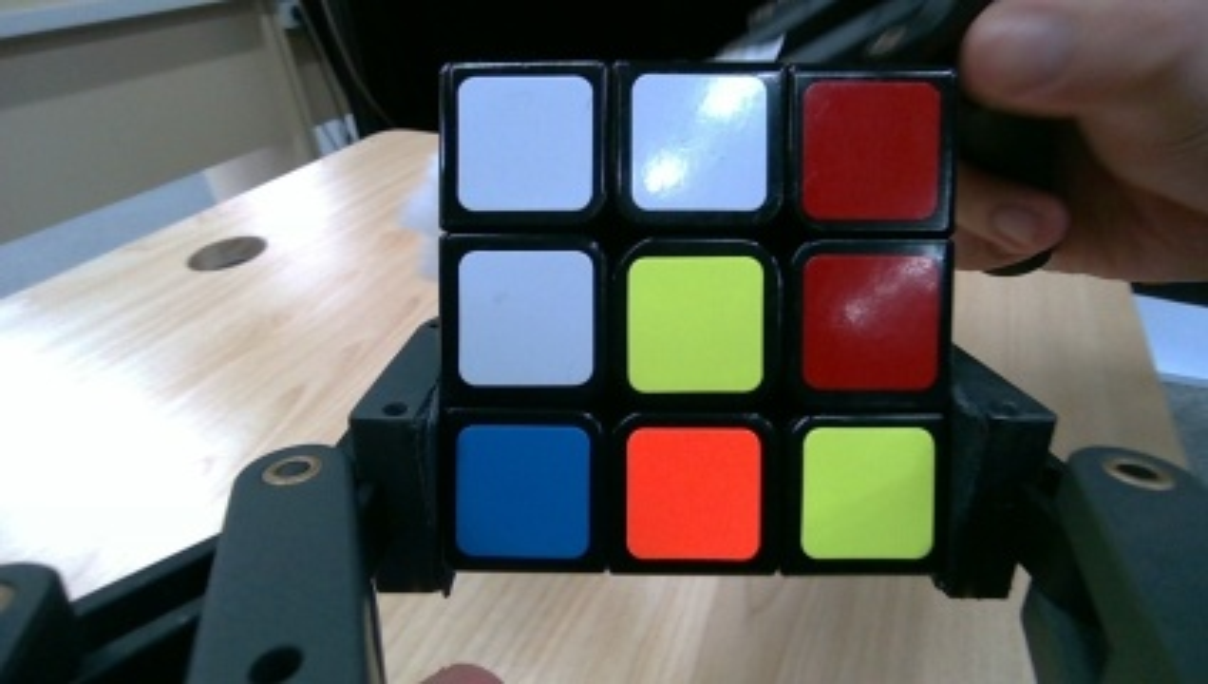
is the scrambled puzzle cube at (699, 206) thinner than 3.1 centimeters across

no

